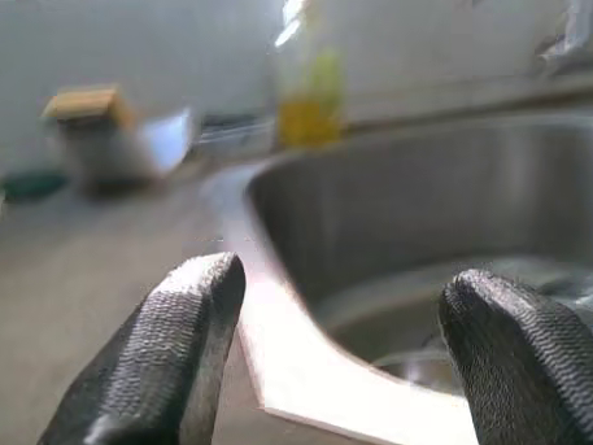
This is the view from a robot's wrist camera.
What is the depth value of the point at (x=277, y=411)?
About 18.2 centimeters
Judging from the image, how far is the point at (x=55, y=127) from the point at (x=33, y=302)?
About 24.8 centimeters
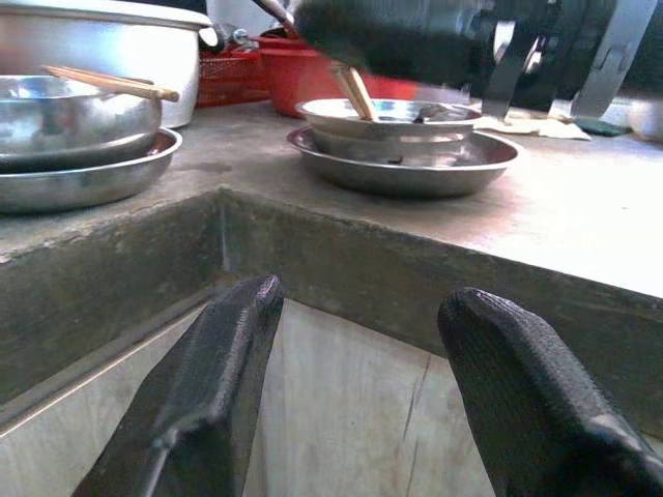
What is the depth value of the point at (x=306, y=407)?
About 39.2 centimeters
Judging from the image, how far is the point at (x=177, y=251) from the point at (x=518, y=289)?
About 21.6 centimeters
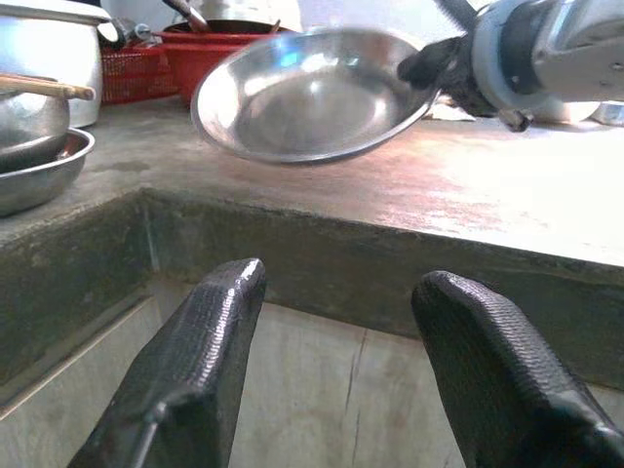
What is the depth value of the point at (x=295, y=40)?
About 32.7 centimeters
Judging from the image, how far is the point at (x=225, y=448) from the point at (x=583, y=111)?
About 67.6 centimeters
